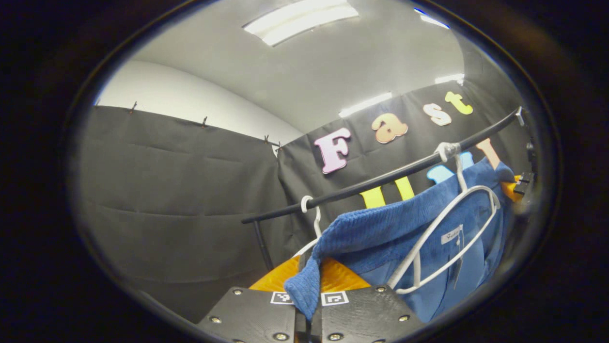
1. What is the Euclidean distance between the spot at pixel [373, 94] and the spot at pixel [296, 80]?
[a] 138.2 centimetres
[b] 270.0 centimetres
[a] 138.2 centimetres
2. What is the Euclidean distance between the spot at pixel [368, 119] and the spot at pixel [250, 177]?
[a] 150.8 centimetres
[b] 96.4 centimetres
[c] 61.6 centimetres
[b] 96.4 centimetres
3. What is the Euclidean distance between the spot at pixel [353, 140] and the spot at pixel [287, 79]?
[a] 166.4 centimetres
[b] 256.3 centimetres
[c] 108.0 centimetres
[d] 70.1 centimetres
[a] 166.4 centimetres
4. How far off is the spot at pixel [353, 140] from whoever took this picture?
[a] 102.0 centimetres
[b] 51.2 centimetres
[a] 102.0 centimetres
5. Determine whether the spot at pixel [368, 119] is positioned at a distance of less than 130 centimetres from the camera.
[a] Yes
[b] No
[a] Yes
